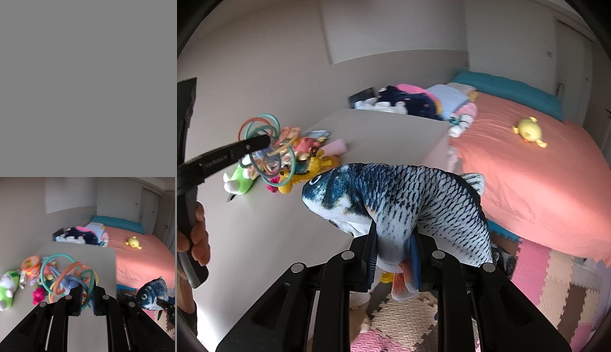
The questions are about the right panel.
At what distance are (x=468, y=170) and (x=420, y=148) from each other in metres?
0.546

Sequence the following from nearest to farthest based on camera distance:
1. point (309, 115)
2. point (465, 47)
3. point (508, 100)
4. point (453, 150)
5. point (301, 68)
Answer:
point (301, 68), point (309, 115), point (453, 150), point (508, 100), point (465, 47)

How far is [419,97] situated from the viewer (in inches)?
26.52

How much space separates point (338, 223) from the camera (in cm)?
12.5

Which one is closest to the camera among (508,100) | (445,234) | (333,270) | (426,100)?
(333,270)

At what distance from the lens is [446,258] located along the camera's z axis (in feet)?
0.235

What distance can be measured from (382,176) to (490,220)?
3.263 feet

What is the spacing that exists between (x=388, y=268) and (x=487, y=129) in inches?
41.39

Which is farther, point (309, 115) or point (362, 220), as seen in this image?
point (309, 115)

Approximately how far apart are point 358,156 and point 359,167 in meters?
0.267

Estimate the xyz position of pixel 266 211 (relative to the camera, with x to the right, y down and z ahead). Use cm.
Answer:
(-28.2, 6.7, 29.0)

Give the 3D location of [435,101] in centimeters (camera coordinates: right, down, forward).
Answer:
(19.6, -38.0, 70.0)

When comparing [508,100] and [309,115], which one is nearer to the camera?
[309,115]

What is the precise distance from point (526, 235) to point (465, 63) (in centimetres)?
231.7

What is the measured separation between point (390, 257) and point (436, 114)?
72.0cm

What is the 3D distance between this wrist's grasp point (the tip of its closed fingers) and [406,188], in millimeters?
40

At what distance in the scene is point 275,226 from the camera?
0.259 meters

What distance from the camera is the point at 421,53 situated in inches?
37.94

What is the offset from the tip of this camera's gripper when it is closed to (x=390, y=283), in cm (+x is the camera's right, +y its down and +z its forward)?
(-1.1, 50.5, 64.8)

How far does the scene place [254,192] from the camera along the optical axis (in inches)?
13.61

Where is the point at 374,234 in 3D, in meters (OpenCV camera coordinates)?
(-0.011, 0.031, 0.097)

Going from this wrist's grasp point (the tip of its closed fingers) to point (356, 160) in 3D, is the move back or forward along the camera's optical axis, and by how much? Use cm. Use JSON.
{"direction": "forward", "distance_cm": 23.7}

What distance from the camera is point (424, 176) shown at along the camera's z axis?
0.111 m

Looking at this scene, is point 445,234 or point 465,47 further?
point 465,47

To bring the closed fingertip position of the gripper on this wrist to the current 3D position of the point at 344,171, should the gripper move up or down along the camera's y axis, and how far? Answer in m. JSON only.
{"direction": "up", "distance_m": 0.044}

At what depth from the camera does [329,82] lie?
0.569m

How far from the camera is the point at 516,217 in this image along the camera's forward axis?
731mm
